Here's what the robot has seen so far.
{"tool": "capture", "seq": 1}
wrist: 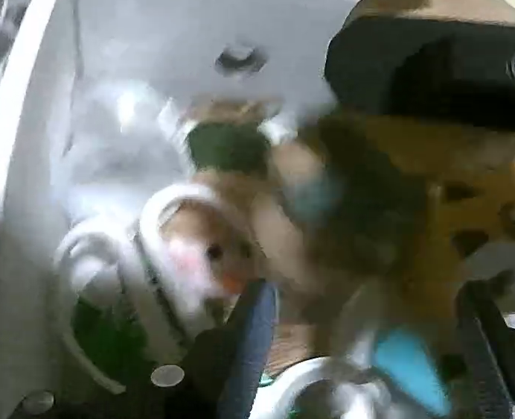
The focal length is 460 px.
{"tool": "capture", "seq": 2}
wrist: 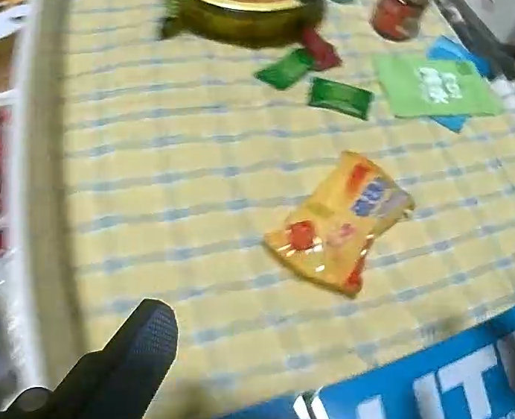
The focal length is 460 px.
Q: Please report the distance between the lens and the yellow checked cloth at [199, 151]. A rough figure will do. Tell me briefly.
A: 34 centimetres, roughly.
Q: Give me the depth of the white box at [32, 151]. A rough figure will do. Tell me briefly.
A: About 23 centimetres from the camera.
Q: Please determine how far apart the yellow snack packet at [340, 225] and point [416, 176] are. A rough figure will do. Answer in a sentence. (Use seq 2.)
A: It's about 10 centimetres.
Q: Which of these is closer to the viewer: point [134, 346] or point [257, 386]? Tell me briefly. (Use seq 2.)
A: Going with point [134, 346].
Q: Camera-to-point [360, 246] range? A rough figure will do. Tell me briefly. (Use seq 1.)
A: 19 centimetres from the camera.
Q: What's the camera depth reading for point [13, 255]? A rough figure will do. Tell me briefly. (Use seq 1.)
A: Roughly 11 centimetres from the viewpoint.
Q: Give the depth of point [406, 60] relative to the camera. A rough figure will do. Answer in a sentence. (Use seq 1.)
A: The camera is 7 centimetres from point [406, 60].
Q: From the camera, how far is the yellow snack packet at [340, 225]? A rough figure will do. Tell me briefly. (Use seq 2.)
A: 30 centimetres, roughly.
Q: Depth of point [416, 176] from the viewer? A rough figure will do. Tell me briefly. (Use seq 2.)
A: Approximately 36 centimetres.
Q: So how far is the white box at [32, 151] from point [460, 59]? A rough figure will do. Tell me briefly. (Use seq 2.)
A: Close to 41 centimetres.
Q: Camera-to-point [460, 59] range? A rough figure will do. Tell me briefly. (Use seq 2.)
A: Roughly 43 centimetres from the viewpoint.
